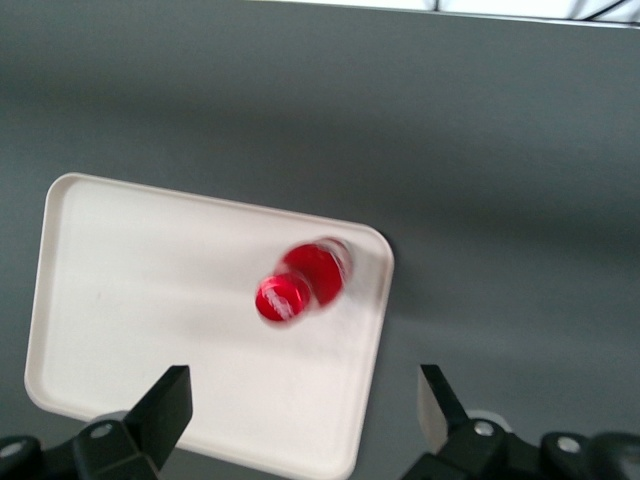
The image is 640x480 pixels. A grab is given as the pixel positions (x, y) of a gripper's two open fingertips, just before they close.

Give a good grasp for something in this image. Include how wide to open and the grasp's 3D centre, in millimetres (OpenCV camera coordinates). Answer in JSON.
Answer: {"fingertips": [[278, 244], [316, 333]], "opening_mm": 72, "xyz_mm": [-20, 36, 289]}

